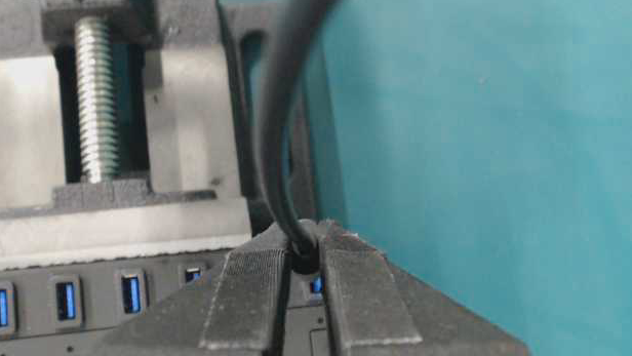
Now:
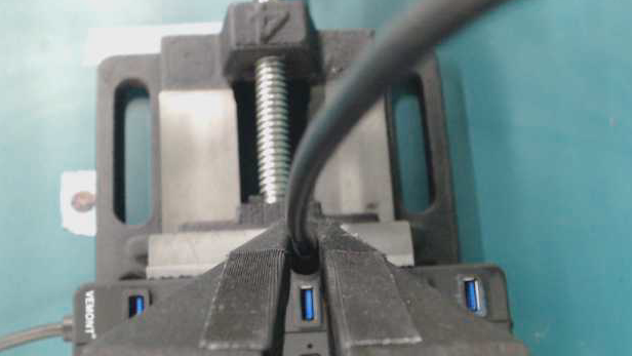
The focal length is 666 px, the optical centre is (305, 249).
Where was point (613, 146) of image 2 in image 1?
[485, 106]
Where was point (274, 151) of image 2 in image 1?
[97, 124]
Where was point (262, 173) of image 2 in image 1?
[84, 150]
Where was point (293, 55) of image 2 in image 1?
[117, 16]
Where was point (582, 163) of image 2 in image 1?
[453, 126]
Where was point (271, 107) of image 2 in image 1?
[93, 74]
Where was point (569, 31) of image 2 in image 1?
out of view
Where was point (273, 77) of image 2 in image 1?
[94, 41]
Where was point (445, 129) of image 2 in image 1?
[304, 94]
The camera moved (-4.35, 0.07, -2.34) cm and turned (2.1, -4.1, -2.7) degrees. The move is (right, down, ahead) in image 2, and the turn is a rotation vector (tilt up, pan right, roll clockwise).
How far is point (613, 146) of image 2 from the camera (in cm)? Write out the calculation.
In image 1: (485, 106)
Lens distortion: small
Without the rotation = (485, 106) rotated by (-2.1, 4.1, 2.7) degrees = (542, 138)
Shift in x = 542 - 613 = -71 px
Pixels from centre = 542 - 305 = 237 px
Depth = (focal length * move right - pixels from centre * move ahead) / shift = (666 * (-4.35) - 237 * (-2.34)) / (-71) = (-2897.1 - (-554.58)) / (-71) = -2342.52 / (-71) = 33.0 cm
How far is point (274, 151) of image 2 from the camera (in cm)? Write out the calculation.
In image 1: (97, 124)
Lens distortion: small
Without the rotation = (97, 124) rotated by (-2.1, 4.1, 2.7) degrees = (155, 143)
Shift in x = 155 - 274 = -119 px
Pixels from centre = 155 - 305 = -150 px
Depth = (focal length * move right - pixels from centre * move ahead) / shift = (666 * (-4.35) - (-150) * (-2.34)) / (-119) = (-2897.1 - 351) / (-119) = -3248.1 / (-119) = 27.3 cm
